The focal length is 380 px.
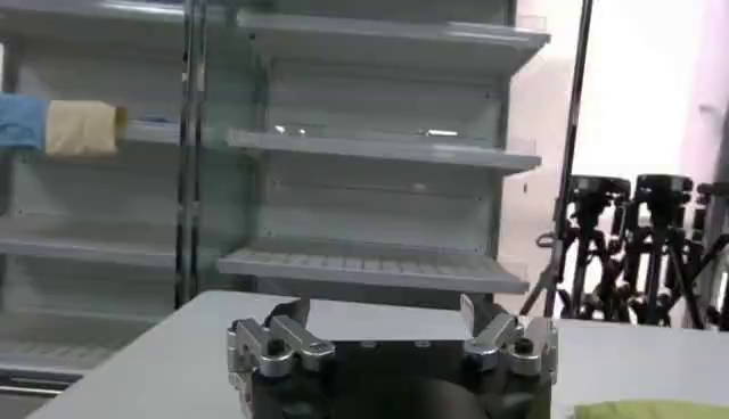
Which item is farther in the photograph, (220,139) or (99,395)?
(220,139)

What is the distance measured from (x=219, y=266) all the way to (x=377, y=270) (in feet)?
1.49

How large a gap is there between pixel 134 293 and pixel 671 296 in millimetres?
1996

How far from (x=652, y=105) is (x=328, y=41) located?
4.685 feet

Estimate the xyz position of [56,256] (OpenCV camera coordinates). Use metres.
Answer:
(-0.877, 0.121, 1.057)

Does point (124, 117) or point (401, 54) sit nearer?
point (124, 117)

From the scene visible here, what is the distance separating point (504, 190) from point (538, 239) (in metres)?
0.23

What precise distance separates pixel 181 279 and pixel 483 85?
47.89 inches

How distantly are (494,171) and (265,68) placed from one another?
3.012ft

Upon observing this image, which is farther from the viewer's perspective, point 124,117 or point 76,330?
point 76,330

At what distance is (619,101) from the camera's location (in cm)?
160.0

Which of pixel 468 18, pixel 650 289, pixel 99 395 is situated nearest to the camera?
pixel 99 395

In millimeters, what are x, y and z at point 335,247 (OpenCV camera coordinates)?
(-106, 118, 1327)

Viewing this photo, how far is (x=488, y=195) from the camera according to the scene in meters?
1.42

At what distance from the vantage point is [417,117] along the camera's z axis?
142.6 cm

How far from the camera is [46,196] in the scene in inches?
56.46

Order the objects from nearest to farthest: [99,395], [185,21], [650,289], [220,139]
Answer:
[99,395], [185,21], [220,139], [650,289]

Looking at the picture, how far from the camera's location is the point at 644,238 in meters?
1.23

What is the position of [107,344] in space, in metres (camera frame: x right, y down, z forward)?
(-0.877, 0.443, 1.267)

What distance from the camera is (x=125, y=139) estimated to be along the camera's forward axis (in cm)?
106.0

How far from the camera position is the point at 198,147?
3.098 feet

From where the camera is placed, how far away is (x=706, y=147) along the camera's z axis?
5.379ft

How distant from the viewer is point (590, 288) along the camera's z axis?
4.049 feet
